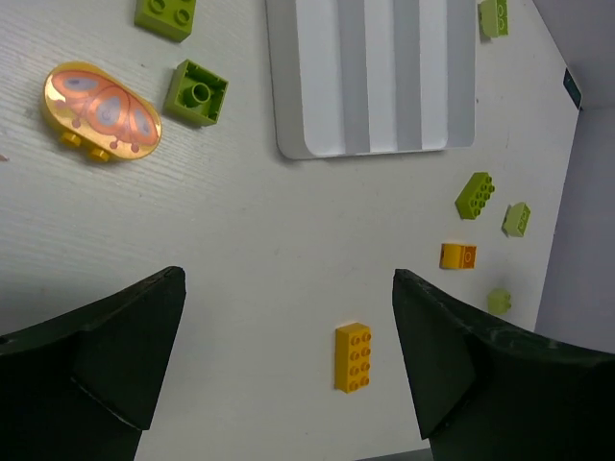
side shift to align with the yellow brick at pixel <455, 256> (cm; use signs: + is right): 20.5
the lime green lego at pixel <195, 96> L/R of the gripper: left
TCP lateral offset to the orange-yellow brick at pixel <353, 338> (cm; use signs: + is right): 5.7
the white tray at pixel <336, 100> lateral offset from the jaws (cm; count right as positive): 3.8
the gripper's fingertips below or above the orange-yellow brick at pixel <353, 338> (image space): above
